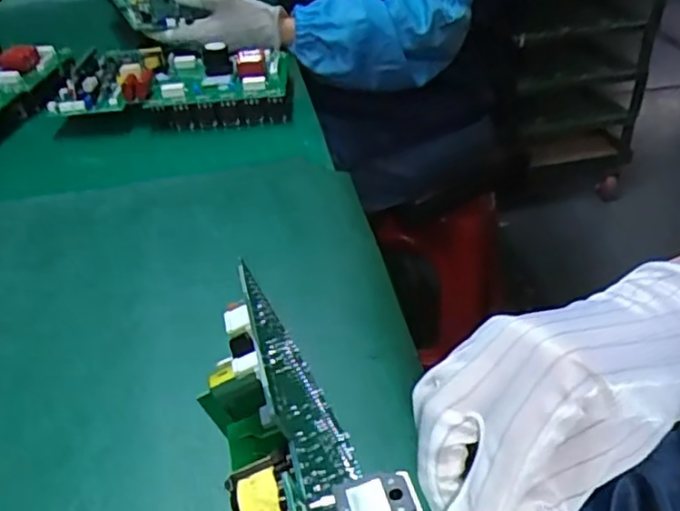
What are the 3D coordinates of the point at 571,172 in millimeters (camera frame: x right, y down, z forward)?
(612, -220, 1703)

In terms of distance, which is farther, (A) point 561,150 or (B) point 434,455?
(A) point 561,150

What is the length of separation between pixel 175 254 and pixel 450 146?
0.561 metres

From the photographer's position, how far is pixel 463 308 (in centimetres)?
109.5

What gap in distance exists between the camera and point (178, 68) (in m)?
0.666

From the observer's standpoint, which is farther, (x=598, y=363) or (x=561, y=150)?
(x=561, y=150)

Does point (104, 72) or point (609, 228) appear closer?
point (104, 72)

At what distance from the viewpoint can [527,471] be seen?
23.5cm

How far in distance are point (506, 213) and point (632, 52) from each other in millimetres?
507

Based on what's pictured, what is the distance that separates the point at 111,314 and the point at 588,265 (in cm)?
153.3

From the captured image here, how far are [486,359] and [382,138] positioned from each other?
2.052 feet

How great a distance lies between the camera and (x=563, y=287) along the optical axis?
1.667m

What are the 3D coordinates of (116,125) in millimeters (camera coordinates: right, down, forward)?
(-213, -123, 609)

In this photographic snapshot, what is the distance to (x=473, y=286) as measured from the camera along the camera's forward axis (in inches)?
42.84

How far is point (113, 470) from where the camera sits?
1.001ft

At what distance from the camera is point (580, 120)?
1642 millimetres

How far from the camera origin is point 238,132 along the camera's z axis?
1.995ft

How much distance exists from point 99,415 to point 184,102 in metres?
0.345

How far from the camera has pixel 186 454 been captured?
0.309m

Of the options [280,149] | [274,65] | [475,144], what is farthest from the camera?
[475,144]

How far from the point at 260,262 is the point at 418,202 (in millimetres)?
553

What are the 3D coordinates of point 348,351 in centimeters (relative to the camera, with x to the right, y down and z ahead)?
(0.5, 5.3, 35.6)

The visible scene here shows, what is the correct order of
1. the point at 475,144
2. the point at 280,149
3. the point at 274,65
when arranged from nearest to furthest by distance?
1. the point at 280,149
2. the point at 274,65
3. the point at 475,144
